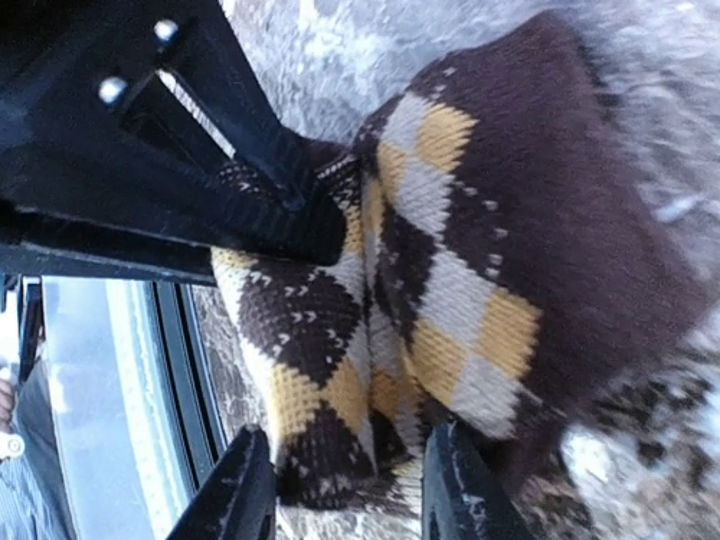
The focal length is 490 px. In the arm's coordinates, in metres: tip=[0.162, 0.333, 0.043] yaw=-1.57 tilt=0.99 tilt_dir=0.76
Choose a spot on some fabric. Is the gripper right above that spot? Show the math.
Fabric: at (509, 275)
Going straight down, the gripper lands at: (429, 430)
Offset right in the picture ≈ 0.017 m
Offset up in the picture ≈ 0.031 m
Picture right, in the arm's axes = (cos(yaw), sin(yaw)) = (cos(-1.57), sin(-1.57)) = (0.001, -1.000)
Picture up, in the arm's axes = (-sin(yaw), cos(yaw)) = (1.000, 0.001)
Move = offset right × picture right + offset up × picture up = 0.017 × (0.001, -1.000) + 0.031 × (1.000, 0.001) = (0.031, -0.017) m
Target = tip + move = (0.162, 0.333) + (0.031, -0.017) = (0.193, 0.316) m
Length of the move = √(0.031² + (-0.017)²) = 0.035 m
Lined up (within 0.02 m)? 0.035 ≥ 0.02, so no
